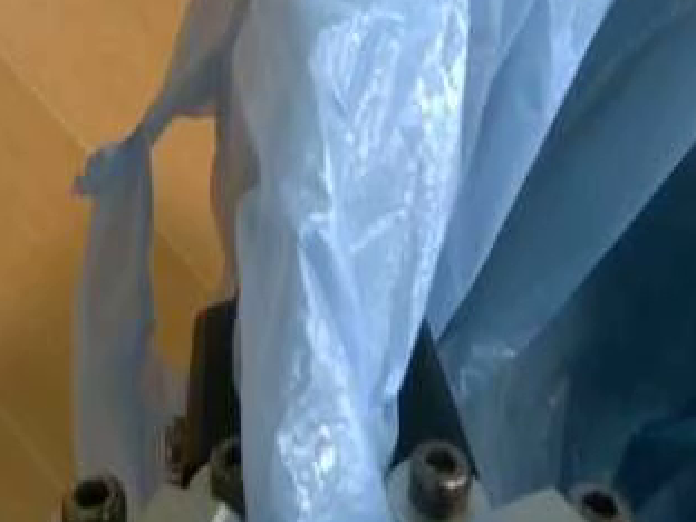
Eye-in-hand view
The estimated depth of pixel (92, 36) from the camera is 54.7 cm.
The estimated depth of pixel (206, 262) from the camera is 46.9 cm.
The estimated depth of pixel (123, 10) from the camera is 56.7 cm.
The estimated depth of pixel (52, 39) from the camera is 53.4 cm.
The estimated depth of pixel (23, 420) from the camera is 40.2 cm.
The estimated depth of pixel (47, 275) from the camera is 44.4 cm.
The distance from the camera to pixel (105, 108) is 52.0 cm.
